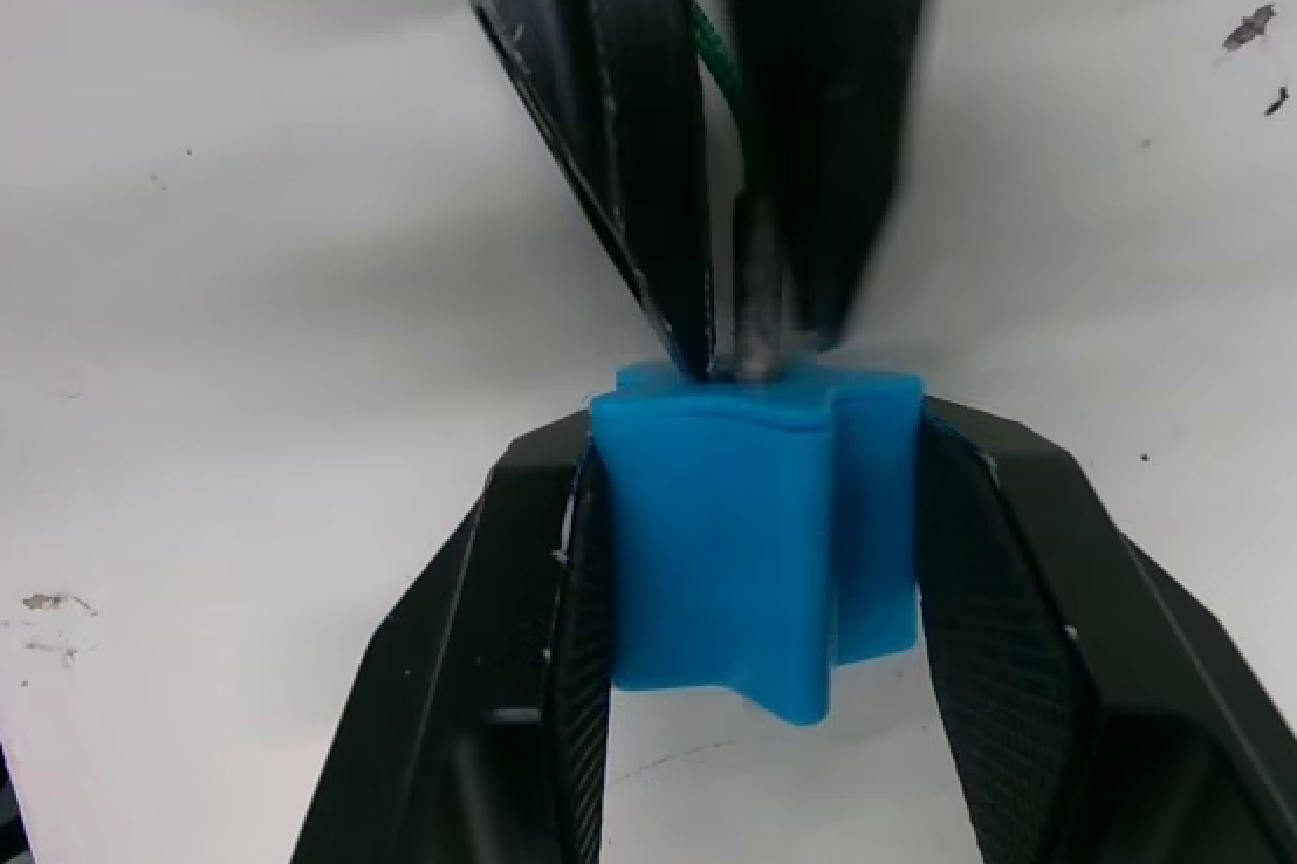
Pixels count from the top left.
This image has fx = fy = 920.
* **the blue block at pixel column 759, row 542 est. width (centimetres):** 2.9
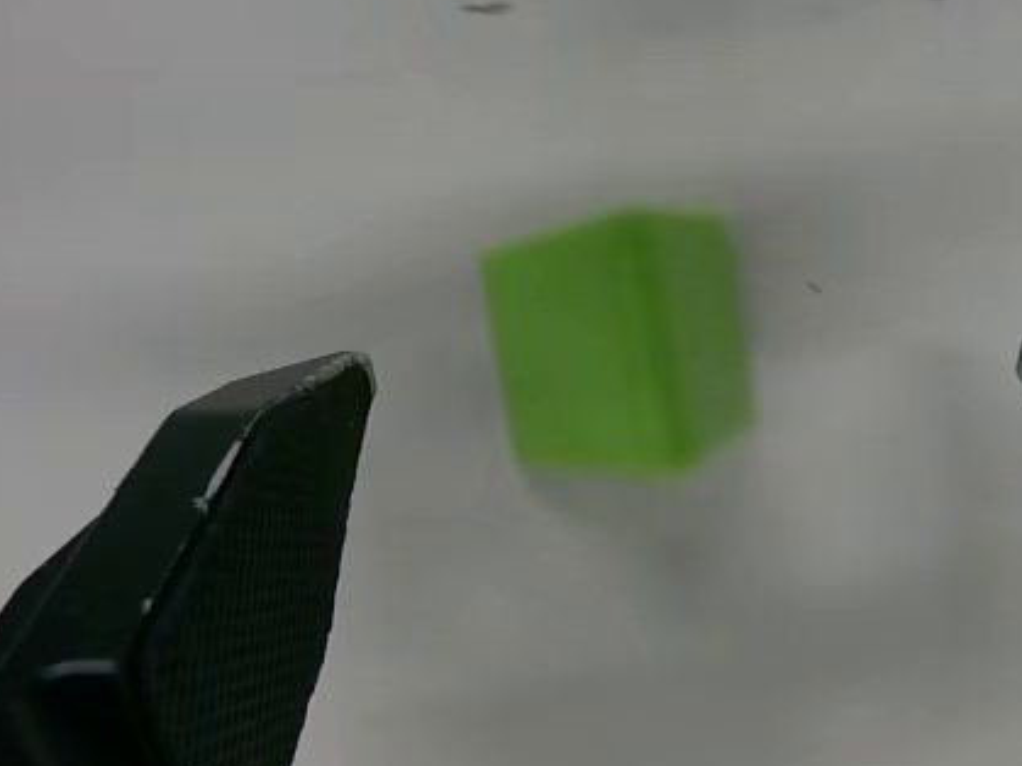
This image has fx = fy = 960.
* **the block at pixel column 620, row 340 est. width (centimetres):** 3.3
